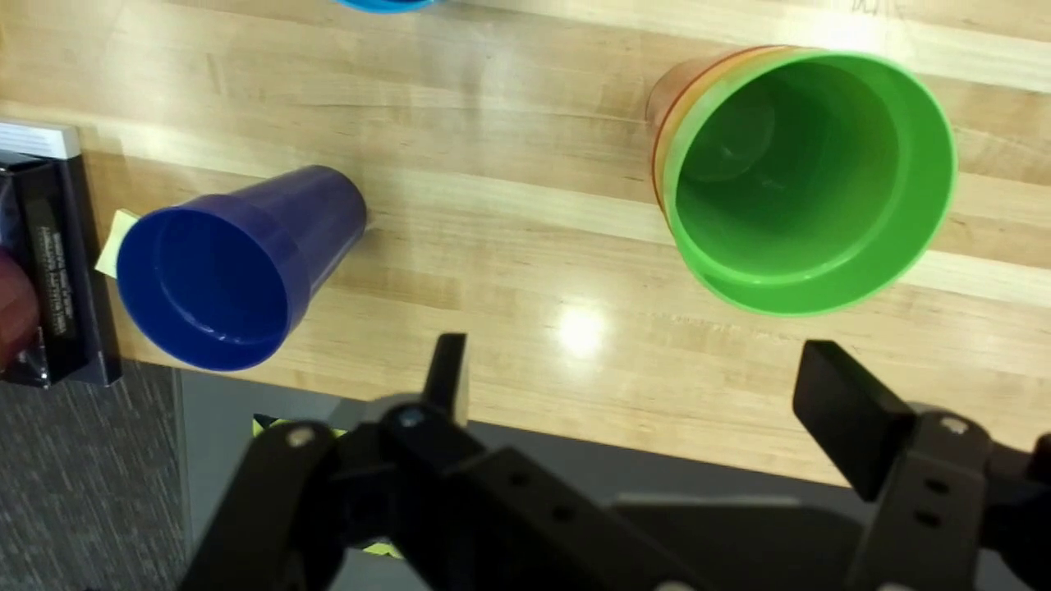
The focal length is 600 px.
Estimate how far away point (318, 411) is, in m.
1.708
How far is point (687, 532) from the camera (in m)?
0.089
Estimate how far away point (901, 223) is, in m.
0.214
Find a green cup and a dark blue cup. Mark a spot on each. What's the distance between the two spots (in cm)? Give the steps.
Green cup: at (808, 173), depth ≈ 28.8 cm
Dark blue cup: at (227, 259), depth ≈ 36.1 cm
Difference across the image ≈ 31.5 cm
Depth difference = 36.1 - 28.8 = 7.3 cm
Total distance = √(difference across the image² + depth difference²) = √(31.5² + 7.3²) = 32.3 cm
